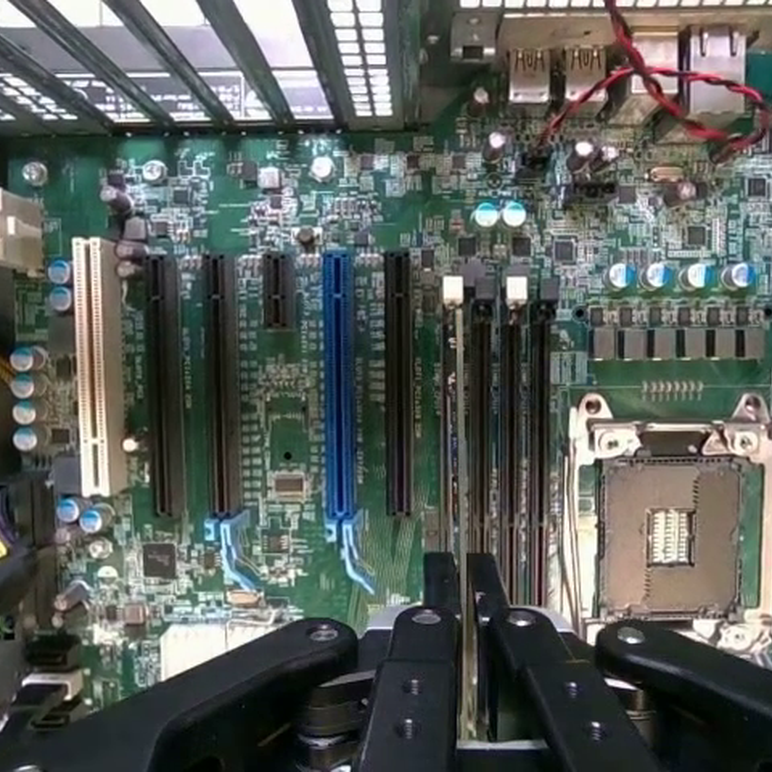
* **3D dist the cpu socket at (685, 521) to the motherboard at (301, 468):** 5.4 in
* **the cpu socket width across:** 1.9 in
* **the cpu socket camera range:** 8.8 in
